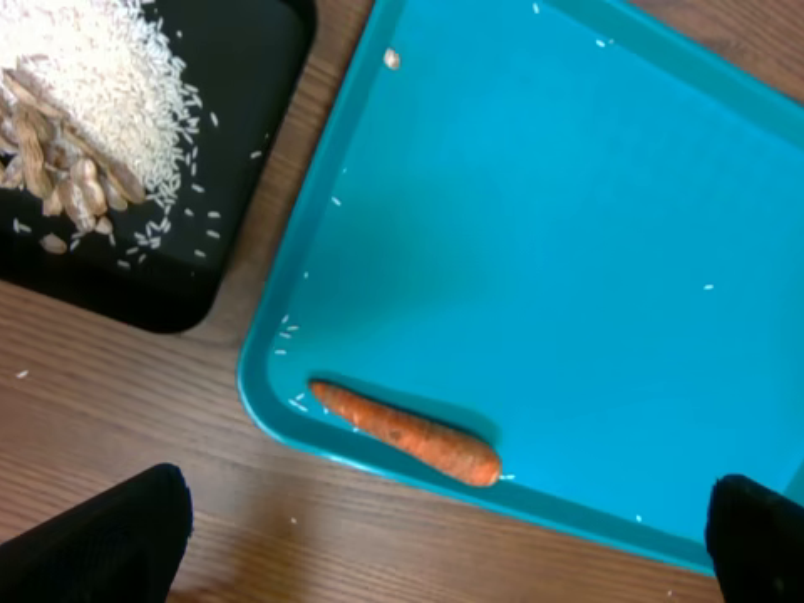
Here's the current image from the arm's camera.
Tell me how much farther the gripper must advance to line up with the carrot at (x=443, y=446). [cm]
18.5 cm or so.
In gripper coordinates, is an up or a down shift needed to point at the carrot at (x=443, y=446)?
Move the gripper down.
